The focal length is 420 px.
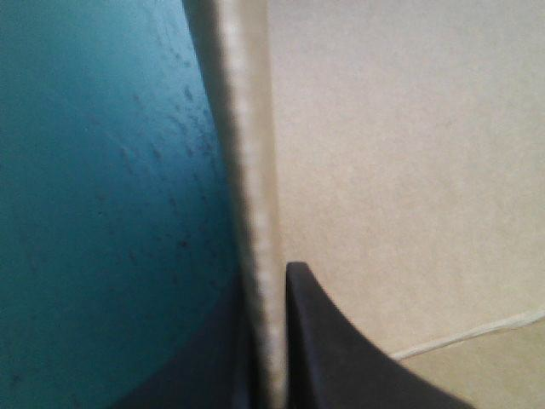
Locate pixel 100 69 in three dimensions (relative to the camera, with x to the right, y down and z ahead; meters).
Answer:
(-0.090, -0.061, 0.227)

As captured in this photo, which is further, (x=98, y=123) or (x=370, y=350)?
(x=98, y=123)

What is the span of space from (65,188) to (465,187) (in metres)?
0.239

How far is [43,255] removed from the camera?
0.225 meters

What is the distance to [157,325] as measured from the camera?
0.231 metres

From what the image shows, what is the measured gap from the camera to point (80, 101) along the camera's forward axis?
22.6 centimetres

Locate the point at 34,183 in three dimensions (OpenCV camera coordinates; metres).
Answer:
(-0.124, 0.000, 0.224)

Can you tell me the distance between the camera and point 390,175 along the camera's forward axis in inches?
10.53

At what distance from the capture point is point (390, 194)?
0.877ft

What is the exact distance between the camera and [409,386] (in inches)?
2.44

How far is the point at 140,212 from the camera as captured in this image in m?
0.230

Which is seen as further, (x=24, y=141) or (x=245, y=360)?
(x=24, y=141)

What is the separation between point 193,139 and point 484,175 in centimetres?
18.5

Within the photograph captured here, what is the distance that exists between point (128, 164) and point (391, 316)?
18.3cm

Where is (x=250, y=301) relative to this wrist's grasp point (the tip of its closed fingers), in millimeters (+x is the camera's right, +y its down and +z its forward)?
(-6, -5, -26)

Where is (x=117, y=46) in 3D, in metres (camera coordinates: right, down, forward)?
(-0.082, -0.074, 0.228)

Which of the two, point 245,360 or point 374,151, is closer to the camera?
point 245,360

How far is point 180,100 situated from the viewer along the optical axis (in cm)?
23.2

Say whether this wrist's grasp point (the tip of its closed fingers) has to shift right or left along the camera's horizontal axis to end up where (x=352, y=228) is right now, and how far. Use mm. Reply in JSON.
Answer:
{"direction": "right", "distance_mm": 50}

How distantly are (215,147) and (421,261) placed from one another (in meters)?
0.148

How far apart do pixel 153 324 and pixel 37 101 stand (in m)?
0.134

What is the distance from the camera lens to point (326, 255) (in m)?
0.256

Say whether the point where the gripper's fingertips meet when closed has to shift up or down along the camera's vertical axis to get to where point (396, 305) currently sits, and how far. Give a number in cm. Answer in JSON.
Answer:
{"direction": "down", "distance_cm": 4.5}

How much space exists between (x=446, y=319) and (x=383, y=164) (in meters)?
0.107

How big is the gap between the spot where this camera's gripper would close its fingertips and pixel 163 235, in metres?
0.126
